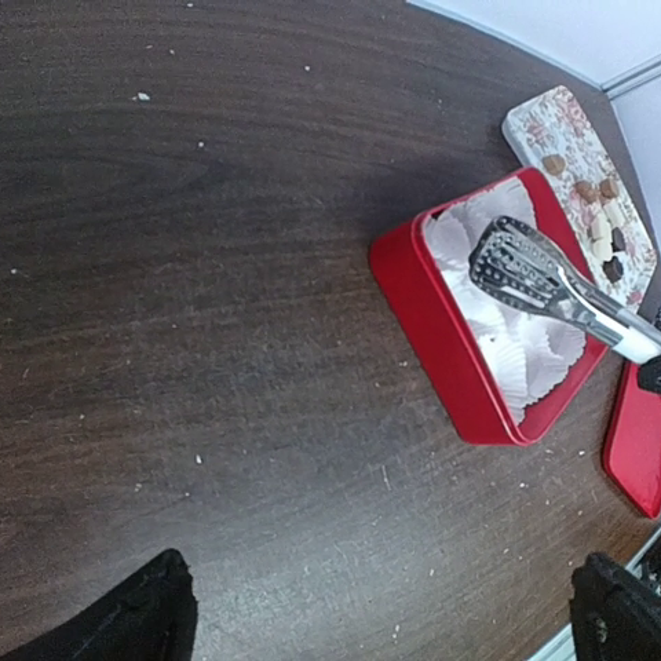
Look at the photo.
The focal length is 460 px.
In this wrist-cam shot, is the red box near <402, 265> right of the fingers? Yes.
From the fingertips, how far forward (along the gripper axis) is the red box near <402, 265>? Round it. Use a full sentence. The forward offset of the red box near <402, 265> from the gripper's fingertips along the gripper's pointing direction is 24 cm.
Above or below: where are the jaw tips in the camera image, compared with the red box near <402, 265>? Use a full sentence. In the camera image, the jaw tips are below the red box near <402, 265>.
